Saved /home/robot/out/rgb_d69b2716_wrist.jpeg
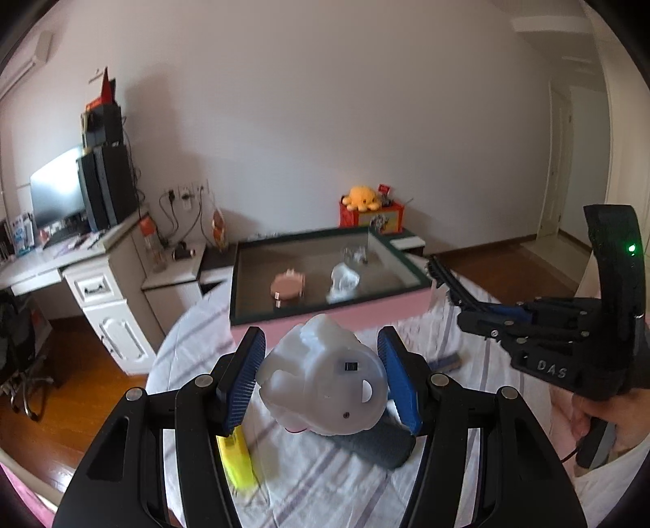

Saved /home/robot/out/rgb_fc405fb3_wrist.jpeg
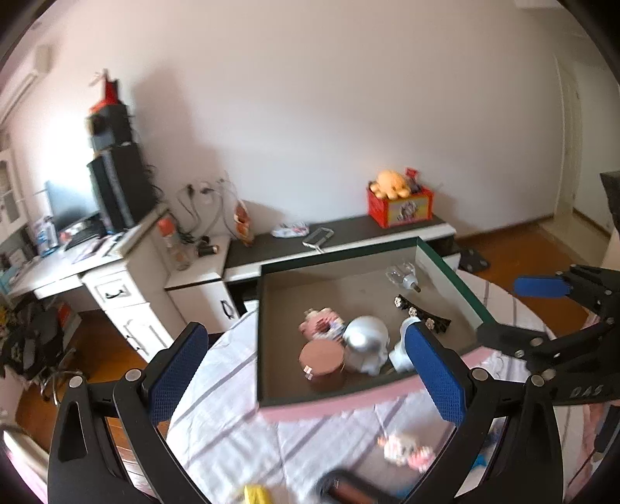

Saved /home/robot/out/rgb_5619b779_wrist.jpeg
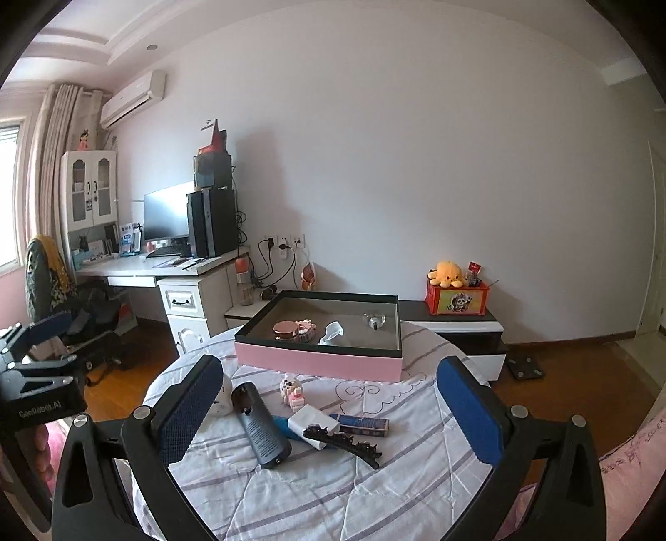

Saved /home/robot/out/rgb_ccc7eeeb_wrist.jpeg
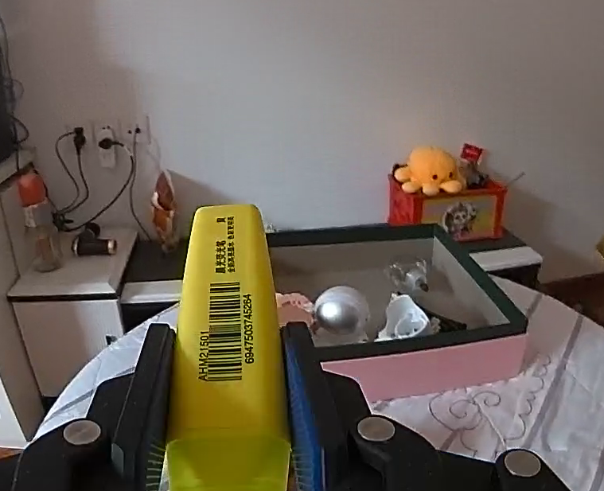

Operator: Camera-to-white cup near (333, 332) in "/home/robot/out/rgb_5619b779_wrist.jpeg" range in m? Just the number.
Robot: 0.446
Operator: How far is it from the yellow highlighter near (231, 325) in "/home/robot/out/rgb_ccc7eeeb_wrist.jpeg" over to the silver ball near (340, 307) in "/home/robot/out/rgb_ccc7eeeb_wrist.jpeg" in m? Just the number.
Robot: 0.307
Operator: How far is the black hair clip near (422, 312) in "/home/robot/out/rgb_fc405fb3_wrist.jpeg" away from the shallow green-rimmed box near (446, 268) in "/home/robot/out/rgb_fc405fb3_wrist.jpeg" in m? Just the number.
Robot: 0.077
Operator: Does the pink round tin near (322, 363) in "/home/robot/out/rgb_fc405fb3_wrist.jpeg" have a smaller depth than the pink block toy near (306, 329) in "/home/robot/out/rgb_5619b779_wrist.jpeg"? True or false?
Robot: true
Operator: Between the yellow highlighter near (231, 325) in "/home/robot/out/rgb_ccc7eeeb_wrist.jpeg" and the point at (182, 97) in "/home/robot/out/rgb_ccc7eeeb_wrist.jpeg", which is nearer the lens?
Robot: yellow highlighter near (231, 325) in "/home/robot/out/rgb_ccc7eeeb_wrist.jpeg"
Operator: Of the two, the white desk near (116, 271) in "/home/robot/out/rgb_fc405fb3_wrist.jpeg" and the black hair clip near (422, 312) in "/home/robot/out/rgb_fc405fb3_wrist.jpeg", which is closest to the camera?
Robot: black hair clip
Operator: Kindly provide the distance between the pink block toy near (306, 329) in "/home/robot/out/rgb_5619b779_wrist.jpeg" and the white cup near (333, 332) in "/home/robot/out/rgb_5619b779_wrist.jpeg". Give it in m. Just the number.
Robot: 0.062
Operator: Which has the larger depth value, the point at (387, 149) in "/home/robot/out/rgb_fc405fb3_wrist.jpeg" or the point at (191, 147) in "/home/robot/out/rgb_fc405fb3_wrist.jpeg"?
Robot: point at (387, 149) in "/home/robot/out/rgb_fc405fb3_wrist.jpeg"
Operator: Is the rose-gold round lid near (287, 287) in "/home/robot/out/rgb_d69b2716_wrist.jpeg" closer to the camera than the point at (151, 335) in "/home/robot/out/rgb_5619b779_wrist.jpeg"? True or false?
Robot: true
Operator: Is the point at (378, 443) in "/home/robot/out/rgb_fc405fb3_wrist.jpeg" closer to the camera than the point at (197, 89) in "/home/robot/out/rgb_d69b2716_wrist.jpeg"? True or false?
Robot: true
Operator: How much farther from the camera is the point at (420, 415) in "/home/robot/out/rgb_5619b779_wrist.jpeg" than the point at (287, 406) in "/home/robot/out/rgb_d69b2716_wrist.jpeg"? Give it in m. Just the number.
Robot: 0.208
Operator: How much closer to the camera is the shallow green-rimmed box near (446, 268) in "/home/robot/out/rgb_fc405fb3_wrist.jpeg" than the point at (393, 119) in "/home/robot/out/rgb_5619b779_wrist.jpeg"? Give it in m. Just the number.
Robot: 0.887
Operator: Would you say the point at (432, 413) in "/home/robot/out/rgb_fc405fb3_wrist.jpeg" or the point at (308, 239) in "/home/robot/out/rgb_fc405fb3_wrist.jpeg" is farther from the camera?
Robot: point at (308, 239) in "/home/robot/out/rgb_fc405fb3_wrist.jpeg"
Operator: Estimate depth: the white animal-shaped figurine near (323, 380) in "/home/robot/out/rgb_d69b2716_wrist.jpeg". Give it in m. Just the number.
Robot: 0.089
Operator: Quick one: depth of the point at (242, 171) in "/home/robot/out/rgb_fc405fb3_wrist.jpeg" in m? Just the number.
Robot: 1.125
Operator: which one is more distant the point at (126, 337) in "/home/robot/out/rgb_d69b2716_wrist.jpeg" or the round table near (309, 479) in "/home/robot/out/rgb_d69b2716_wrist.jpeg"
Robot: point at (126, 337) in "/home/robot/out/rgb_d69b2716_wrist.jpeg"
